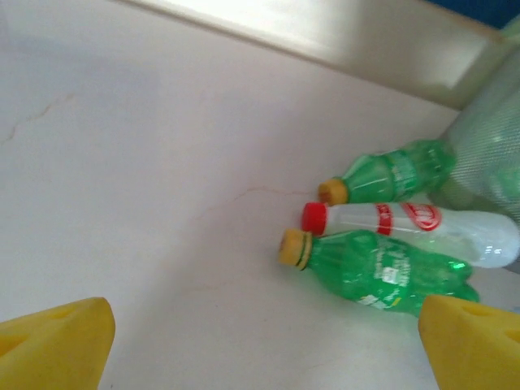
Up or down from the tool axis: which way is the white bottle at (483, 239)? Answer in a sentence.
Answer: For pointing at the white bottle at (483, 239), the required vertical shift in the gripper's frame is down.
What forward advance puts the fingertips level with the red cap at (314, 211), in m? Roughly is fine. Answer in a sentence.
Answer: The along-axis distance from the fingertips to the red cap at (314, 211) works out to 0.19 m.
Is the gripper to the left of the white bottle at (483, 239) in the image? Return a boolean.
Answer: true
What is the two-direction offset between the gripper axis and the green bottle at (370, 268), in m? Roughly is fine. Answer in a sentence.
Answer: The in-plane displacement from the gripper axis to the green bottle at (370, 268) amounts to 0.08 m to the right and 0.08 m down.
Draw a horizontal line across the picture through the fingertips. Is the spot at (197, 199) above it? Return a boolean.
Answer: True.
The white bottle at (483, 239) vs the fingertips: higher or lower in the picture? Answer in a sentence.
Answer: In the picture, the white bottle at (483, 239) appears higher than the fingertips.
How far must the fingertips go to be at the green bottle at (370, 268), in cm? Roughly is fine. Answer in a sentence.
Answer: Measured from the fingertips, the green bottle at (370, 268) is 17 cm away.
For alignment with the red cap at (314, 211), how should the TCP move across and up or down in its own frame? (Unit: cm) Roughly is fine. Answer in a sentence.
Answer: The in-plane displacement from the gripper axis to the red cap at (314, 211) amounts to 5 cm to the right and 7 cm down.
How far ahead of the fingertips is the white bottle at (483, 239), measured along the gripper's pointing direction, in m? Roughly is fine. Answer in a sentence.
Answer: To be level with the white bottle at (483, 239), the gripper must still advance 0.18 m.
